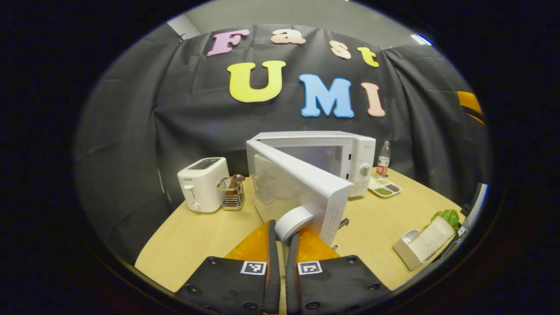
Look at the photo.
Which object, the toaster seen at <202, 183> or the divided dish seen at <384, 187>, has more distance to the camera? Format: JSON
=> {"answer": "divided dish"}
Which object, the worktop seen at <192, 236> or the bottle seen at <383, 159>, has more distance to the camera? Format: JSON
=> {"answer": "bottle"}
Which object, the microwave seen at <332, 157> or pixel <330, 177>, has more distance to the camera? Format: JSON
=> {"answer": "microwave seen at <332, 157>"}
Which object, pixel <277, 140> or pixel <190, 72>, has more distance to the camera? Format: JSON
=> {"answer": "pixel <190, 72>"}
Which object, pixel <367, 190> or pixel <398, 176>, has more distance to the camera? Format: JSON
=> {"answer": "pixel <398, 176>"}
